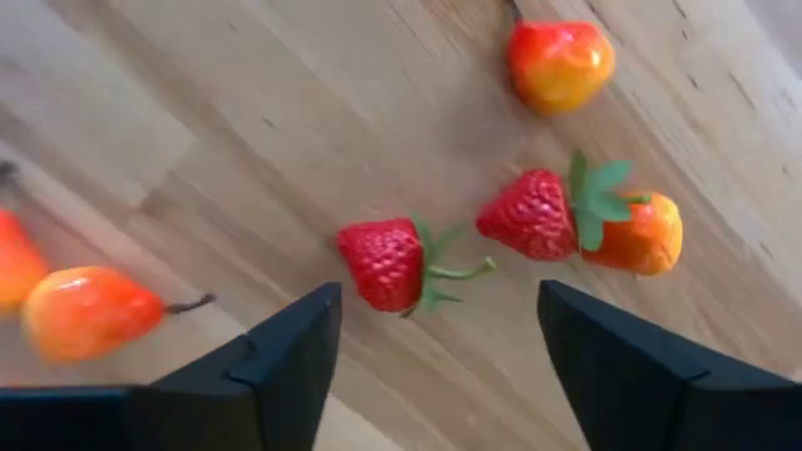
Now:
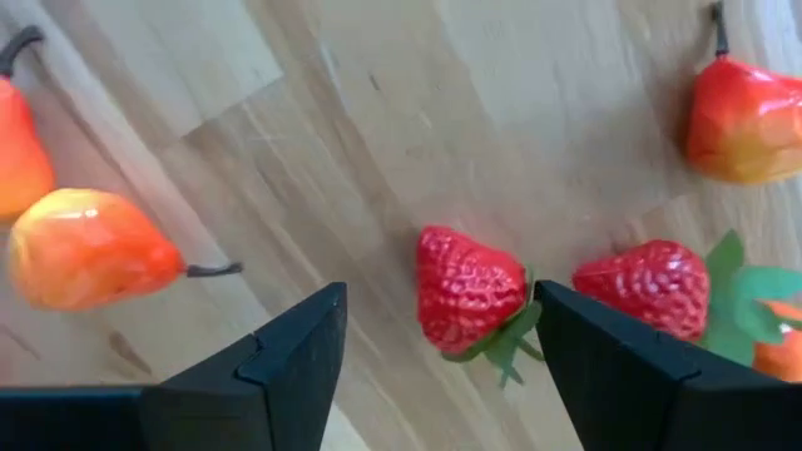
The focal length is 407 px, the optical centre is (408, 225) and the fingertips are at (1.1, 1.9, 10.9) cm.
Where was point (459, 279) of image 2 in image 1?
[369, 253]
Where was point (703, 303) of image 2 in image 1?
[561, 206]
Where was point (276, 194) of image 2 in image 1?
[222, 230]
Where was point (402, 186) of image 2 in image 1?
[318, 194]
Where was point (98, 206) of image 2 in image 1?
[84, 276]
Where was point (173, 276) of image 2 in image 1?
[157, 316]
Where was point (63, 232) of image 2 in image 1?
[61, 302]
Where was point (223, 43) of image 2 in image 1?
[146, 130]
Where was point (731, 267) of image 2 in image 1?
[582, 172]
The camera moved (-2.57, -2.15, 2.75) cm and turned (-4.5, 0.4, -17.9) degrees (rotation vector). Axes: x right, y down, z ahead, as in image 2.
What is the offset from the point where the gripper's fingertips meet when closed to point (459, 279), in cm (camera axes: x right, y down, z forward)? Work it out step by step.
Match in image 1: (369, 253)
Lens distortion: small
With the camera's turn undone = (369, 253) rotated by (4.5, -0.4, 17.9) degrees = (364, 208)
Shift in x = 364 - 459 = -95 px
Pixels from centre = 364 - 408 = -44 px
Depth = (focal length * move right - pixels from centre * move ahead) / shift = (407 * (-2.57) - (-44) * 2.75) / (-95) = (-1045.99 - (-121)) / (-95) = -924.99 / (-95) = 9.7 cm
Right of the camera = (x - centre x) * depth / focal length = (459 - 408) * 9.7 / 407 = 1.2 cm
Down from the camera = (y - centre y) * depth / focal length = (279 - 225) * 9.7 / 407 = 1.3 cm
Offset = (right, down, depth) - fingertips = (1.2, 1.3, 9.7) - (1.1, 1.9, 10.9) = (0.1, -0.6, -1.2) cm
Would the fingertips close on that exact spot? yes
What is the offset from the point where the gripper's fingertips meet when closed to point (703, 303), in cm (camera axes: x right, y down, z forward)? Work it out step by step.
Match in image 1: (561, 206)
Lens distortion: small
With the camera's turn undone = (561, 206) rotated by (4.5, -0.4, 17.9) degrees = (562, 222)
Shift in x = 562 - 703 = -141 px
Pixels from centre = 562 - 408 = 154 px
Depth = (focal length * move right - pixels from centre * move ahead) / shift = (407 * (-2.57) - 154 * 2.75) / (-141) = (-1045.99 - 423.5) / (-141) = -1469.49 / (-141) = 10.4 cm
Right of the camera = (x - centre x) * depth / focal length = (703 - 408) * 10.4 / 407 = 7.5 cm
Down from the camera = (y - centre y) * depth / focal length = (303 - 225) * 10.4 / 407 = 2.0 cm
Offset = (right, down, depth) - fingertips = (7.5, 2.0, 10.4) - (1.1, 1.9, 10.9) = (6.4, 0.1, -0.5) cm
Would the fingertips close on that exact spot? no
